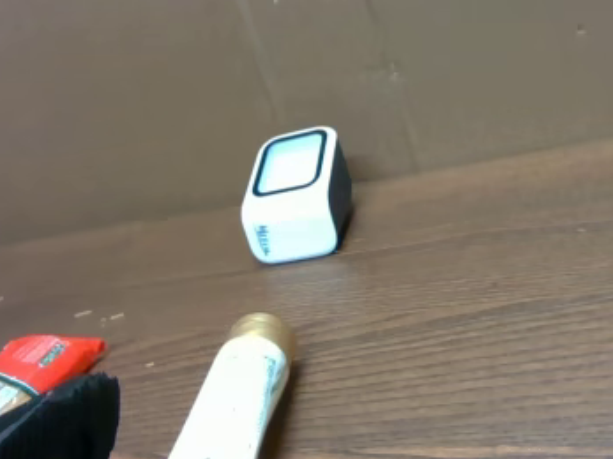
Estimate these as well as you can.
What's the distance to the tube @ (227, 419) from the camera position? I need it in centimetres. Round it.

Maybe 32 centimetres.

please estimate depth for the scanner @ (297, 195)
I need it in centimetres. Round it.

I'd say 54 centimetres.

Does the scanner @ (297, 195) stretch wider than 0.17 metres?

no

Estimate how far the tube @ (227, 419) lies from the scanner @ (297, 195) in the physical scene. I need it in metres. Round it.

About 0.25 metres, straight-line.

